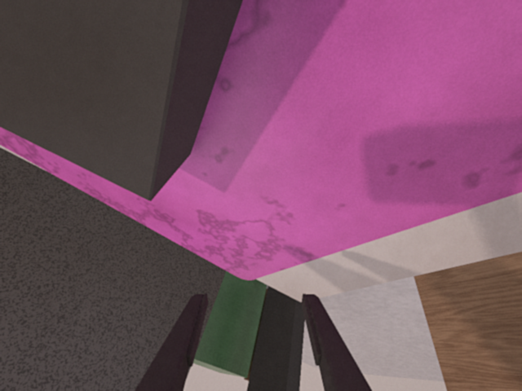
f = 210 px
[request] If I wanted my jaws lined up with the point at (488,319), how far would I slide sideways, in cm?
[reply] 35.0 cm to the right to line up with the point at (488,319).
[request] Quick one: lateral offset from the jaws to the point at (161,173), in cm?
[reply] Probably 3.8 cm to the left.
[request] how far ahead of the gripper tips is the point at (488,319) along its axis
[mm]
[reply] The point at (488,319): 146 mm.
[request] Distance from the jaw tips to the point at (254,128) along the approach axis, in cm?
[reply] 3.9 cm forward.
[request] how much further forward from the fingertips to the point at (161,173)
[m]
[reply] That'd be 0.017 m.
